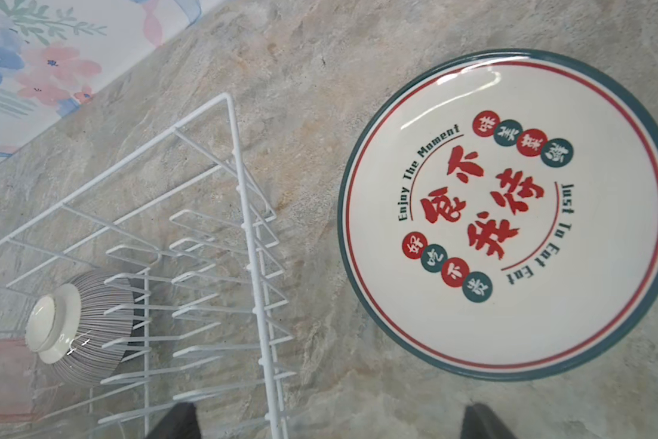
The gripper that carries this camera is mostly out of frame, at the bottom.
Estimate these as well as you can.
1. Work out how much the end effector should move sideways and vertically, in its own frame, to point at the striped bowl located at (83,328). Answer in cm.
left by 22.4 cm / down by 18.4 cm
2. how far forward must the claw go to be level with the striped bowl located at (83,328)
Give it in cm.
22.3 cm
